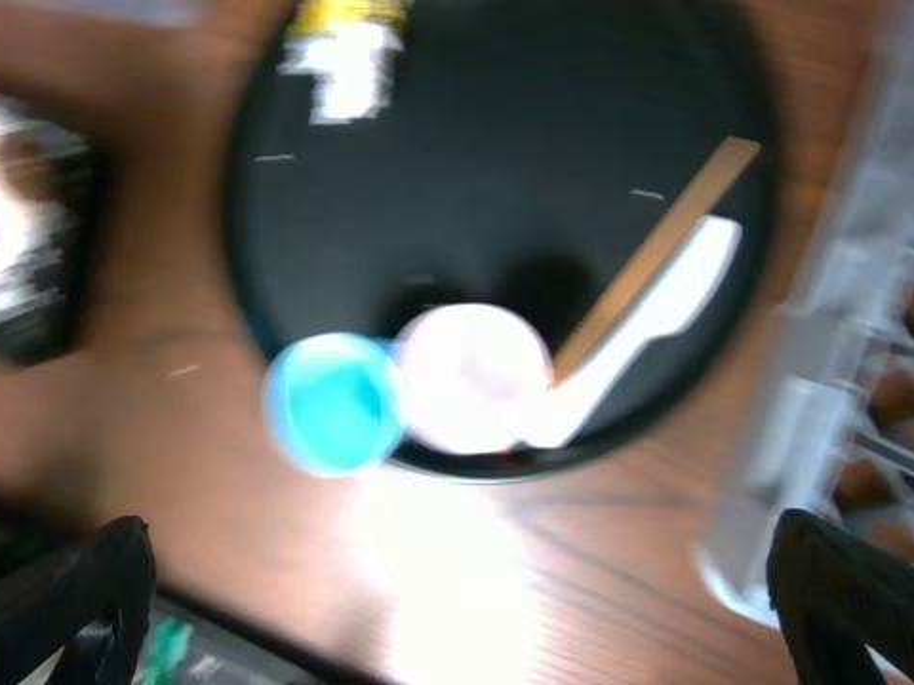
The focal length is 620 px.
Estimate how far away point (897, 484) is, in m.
0.343
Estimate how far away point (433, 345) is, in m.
0.322
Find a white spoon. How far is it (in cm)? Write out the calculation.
Position in the image: (682, 288)
Opposite edges: (540, 446), (738, 225)
Apparent span = sqrt((738 - 540)**2 + (446 - 225)**2) = 297 px
Physical span ~ 17.6 cm
Depth = focal length * physical span / apparent span = 620 * 17.6 / 297 = 36.7 cm
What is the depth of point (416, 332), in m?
0.323
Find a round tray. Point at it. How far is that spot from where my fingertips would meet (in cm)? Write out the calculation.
Where the fingertips would meet: pixel (453, 566), depth ~ 9.5 cm
Round tray: pixel (471, 198), depth ~ 39.9 cm
Forward = object depth - fingertip depth = 39.9 - 9.5 = 30.4 cm
Right of the fingertips ~ 1.1 cm
Down from the fingertips ~ -12.5 cm
Total distance = sqrt(forward**2 + right**2 + down**2) = sqrt(30.4**2 + 1.1**2 + (-12.5)**2) = 32.9 cm
